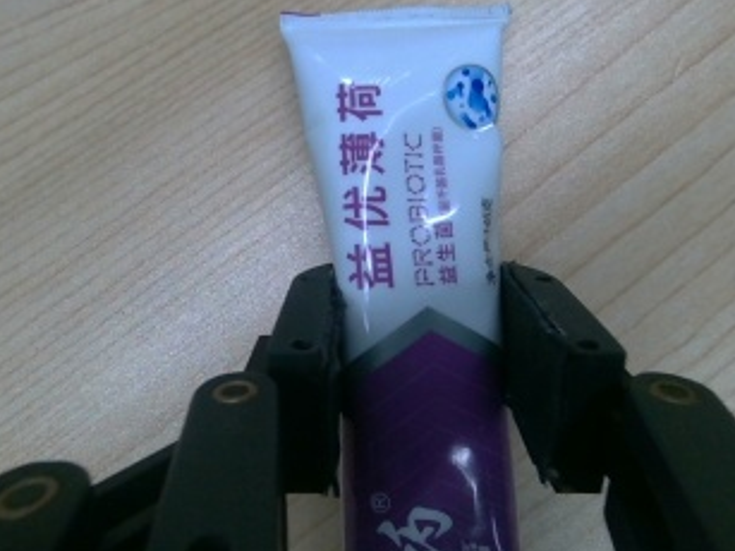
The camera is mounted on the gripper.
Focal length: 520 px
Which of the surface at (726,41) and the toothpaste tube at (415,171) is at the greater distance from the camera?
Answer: the surface at (726,41)
